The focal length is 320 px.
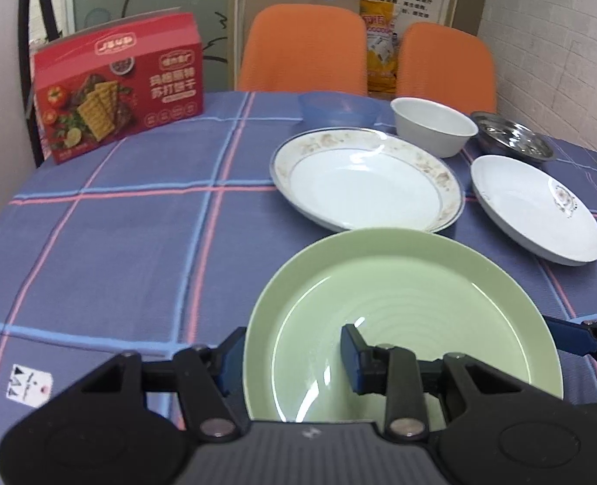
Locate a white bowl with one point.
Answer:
(432, 123)

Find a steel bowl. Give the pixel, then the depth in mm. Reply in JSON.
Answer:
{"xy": [511, 137], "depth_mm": 395}

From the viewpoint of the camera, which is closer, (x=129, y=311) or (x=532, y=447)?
(x=532, y=447)

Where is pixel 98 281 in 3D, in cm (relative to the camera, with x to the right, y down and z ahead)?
(-14.8, 2.7, 20.5)

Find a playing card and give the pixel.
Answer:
[30, 384]

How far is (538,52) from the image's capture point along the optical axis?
2.368 ft

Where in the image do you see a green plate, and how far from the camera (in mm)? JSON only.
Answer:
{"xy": [413, 295], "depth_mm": 180}

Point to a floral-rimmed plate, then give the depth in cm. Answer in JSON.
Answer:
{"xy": [365, 182], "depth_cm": 30.2}

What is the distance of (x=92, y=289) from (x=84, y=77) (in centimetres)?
26.9

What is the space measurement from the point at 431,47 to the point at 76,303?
1.046 metres

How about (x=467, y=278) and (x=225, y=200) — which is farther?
(x=225, y=200)

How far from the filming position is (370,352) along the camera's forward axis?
11.4cm

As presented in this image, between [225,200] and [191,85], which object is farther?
[191,85]

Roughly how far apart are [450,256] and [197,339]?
164 mm

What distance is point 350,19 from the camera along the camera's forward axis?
0.741 m

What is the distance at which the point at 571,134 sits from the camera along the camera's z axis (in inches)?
25.85

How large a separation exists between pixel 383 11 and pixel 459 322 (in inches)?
52.06

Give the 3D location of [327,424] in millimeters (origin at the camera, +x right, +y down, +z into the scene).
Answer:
(6, 38, 60)

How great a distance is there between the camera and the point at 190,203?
0.893 ft

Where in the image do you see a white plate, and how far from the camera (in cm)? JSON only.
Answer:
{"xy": [534, 208], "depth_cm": 30.3}

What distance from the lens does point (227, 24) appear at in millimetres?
1119

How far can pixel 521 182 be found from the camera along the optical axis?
32.1 cm

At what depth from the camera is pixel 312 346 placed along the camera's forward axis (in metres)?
0.154
